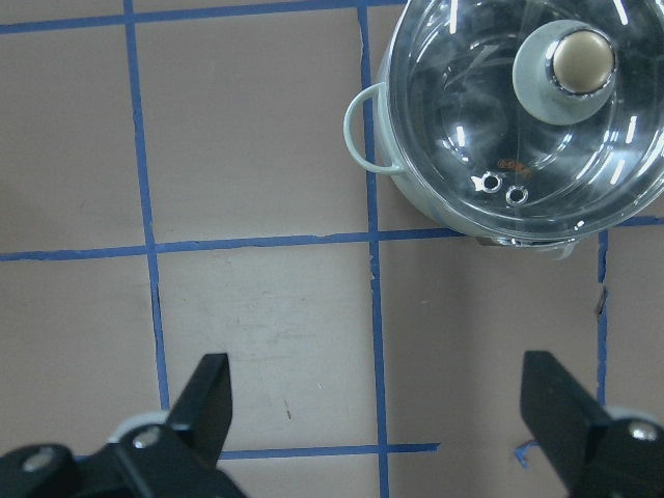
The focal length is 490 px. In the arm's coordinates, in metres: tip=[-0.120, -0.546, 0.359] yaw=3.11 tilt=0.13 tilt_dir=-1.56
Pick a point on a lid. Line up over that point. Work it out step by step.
Lid: at (526, 106)
Going straight down, the gripper lands at: (361, 256)
Gap right in the image ≈ 0.112 m
Gap up in the image ≈ 0.121 m
Image right, in the arm's axes = (cos(yaw), sin(yaw)) = (cos(3.11), sin(3.11)) = (-1.000, 0.032)
Image up, in the arm's axes = (-sin(yaw), cos(yaw)) = (-0.032, -1.000)
Move = gap right × image right + gap up × image up = 0.112 × (-1.000, 0.032) + 0.121 × (-0.032, -1.000) = (-0.116, -0.117) m
Target = tip + move = (-0.120, -0.546) + (-0.116, -0.117) = (-0.236, -0.663) m
Distance to move = √((-0.116)² + (-0.117)²) = 0.165 m
Already lined up (within 0.02 m)? 0.165 ≥ 0.02, so no
